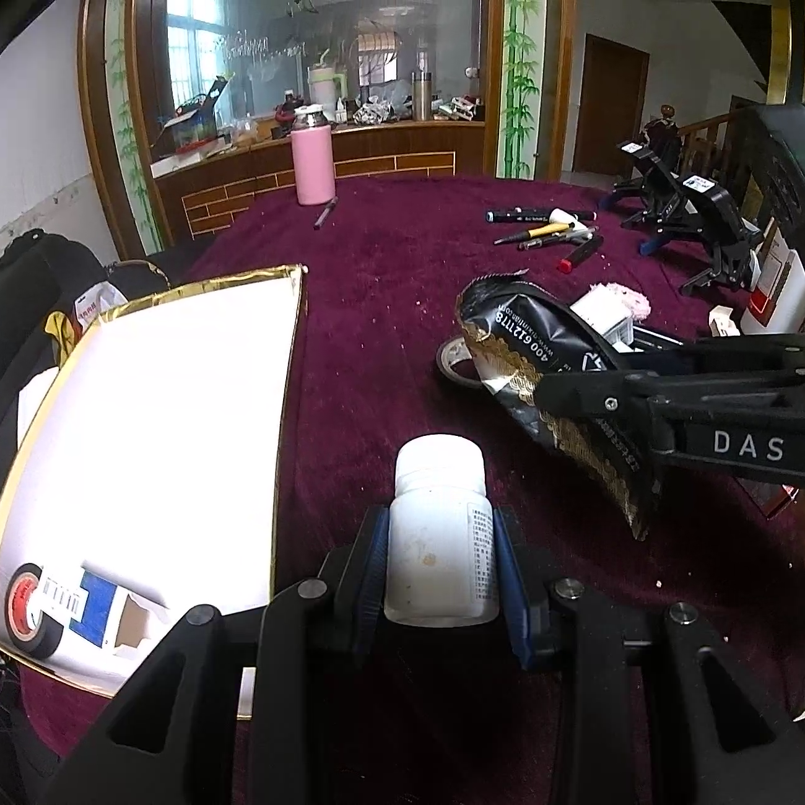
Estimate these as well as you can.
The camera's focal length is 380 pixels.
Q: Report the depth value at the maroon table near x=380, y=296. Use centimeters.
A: The depth is 33.7cm.
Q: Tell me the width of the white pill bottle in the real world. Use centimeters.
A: Around 3.1cm, I'd say.
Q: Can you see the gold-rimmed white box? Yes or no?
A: Yes.
